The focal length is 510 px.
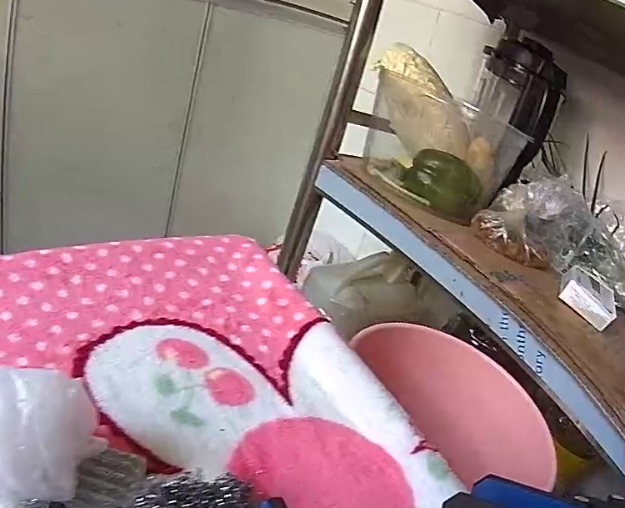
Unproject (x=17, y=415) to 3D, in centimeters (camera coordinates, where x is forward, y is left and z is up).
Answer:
(15.6, 10.5, -5.5)

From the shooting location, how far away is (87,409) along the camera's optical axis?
189 mm

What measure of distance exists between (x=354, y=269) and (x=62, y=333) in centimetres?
52.1

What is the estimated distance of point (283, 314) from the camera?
0.37m

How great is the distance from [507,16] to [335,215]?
0.69 metres

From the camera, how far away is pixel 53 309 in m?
0.30

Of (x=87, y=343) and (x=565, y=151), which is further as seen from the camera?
(x=565, y=151)

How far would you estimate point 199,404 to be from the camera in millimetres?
278

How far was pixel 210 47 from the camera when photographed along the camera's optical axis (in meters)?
1.04

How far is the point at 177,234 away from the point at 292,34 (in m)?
0.57

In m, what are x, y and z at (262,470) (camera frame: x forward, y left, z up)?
(0.252, 0.024, -0.112)

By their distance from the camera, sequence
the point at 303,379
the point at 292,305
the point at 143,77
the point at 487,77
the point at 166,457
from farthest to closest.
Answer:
the point at 143,77 → the point at 487,77 → the point at 292,305 → the point at 303,379 → the point at 166,457

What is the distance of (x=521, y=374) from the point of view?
54.4cm

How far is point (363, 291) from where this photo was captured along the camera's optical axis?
75.5 cm

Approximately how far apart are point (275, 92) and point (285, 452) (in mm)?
1057

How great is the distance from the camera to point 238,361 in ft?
1.06

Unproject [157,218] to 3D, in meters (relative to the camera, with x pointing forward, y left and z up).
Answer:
(1.185, 0.359, 0.091)

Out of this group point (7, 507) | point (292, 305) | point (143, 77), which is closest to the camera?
point (7, 507)

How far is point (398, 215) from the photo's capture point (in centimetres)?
63.8

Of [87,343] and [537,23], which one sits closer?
[87,343]

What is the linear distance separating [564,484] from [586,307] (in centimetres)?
36.3

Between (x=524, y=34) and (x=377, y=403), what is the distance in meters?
0.84

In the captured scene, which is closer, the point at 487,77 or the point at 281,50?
the point at 487,77
